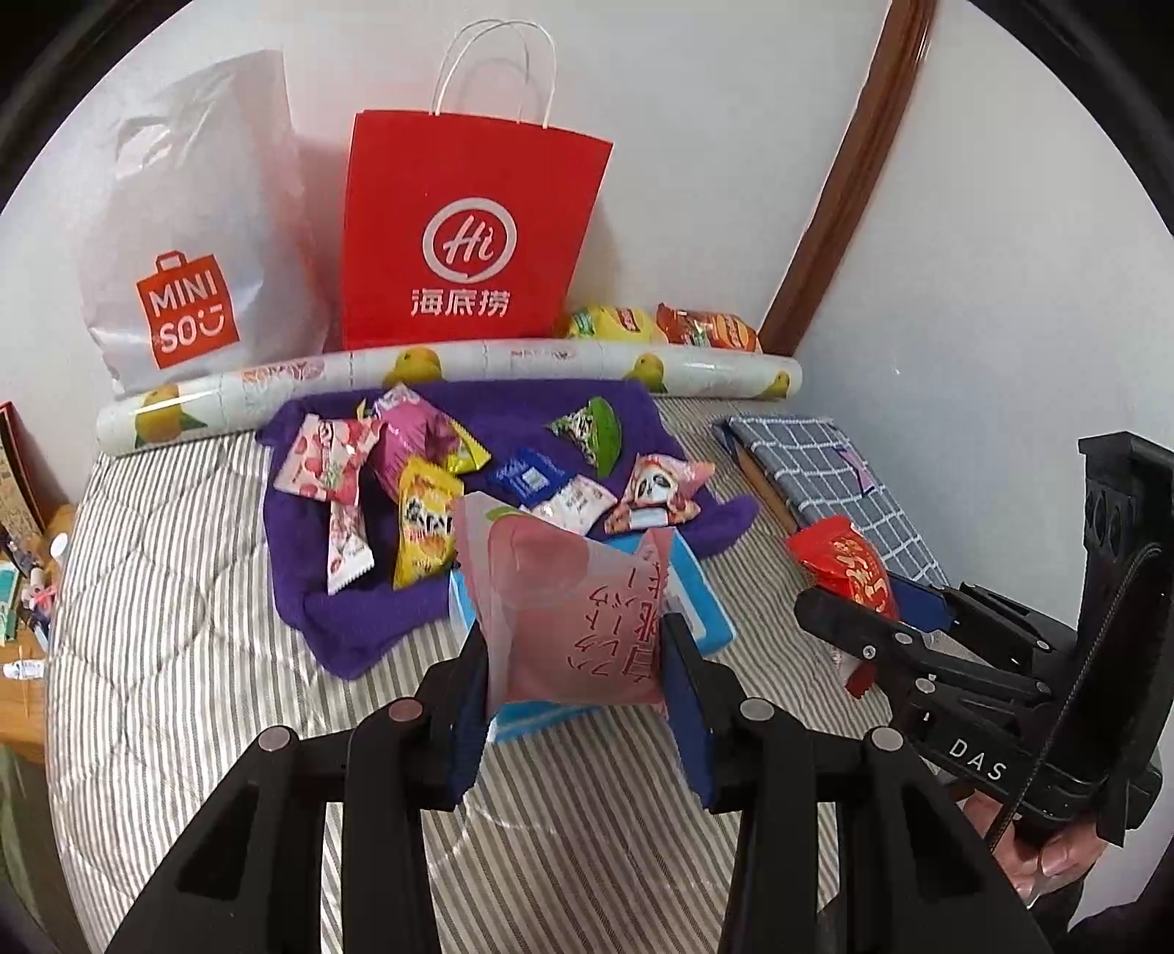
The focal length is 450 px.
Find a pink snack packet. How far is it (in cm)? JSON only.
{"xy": [569, 610], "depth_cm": 10.4}
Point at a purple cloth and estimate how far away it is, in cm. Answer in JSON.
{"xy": [348, 627], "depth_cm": 22.7}
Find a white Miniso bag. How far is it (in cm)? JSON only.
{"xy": [242, 253], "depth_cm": 23.0}
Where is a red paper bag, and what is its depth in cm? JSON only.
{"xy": [467, 213], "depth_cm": 31.6}
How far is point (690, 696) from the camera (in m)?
0.088
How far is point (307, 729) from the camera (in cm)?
20.5
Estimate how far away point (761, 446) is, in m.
0.452
